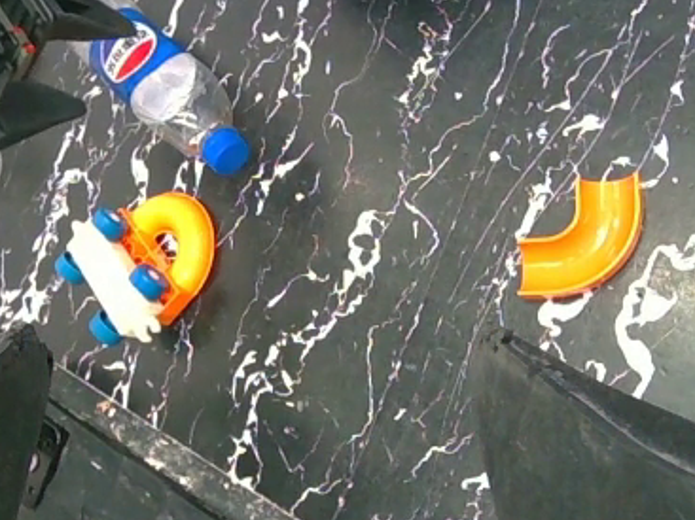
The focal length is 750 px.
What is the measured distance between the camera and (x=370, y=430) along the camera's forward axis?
0.46 metres

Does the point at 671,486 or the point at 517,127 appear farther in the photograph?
the point at 517,127

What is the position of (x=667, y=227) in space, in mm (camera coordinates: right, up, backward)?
(167, 17, -410)

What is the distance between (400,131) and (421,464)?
210mm

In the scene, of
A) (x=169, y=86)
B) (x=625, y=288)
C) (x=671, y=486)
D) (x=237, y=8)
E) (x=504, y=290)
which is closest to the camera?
(x=671, y=486)

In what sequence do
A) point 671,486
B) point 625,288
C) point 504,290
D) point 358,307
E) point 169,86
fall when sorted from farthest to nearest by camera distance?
point 169,86, point 358,307, point 504,290, point 625,288, point 671,486

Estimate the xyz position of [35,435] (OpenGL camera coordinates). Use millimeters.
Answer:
(-61, -34, -140)

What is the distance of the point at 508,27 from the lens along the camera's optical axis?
47.2cm

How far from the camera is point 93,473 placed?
56.0 centimetres

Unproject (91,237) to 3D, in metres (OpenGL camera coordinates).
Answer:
(-0.192, 0.017, -0.542)

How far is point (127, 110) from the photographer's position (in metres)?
0.61

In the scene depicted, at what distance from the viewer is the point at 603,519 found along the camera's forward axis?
0.293ft

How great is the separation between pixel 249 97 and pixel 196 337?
184 millimetres

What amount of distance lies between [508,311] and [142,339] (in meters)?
0.25

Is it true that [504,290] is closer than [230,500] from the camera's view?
Yes

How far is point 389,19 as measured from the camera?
0.51 m

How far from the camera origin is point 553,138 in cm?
44.6

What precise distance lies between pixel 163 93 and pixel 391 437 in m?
0.28

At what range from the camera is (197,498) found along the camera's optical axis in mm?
515

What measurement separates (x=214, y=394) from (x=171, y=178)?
17.5 centimetres

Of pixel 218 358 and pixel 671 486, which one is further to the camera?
pixel 218 358

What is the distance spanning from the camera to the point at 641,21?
1.430 ft

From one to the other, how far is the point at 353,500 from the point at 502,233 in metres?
0.18
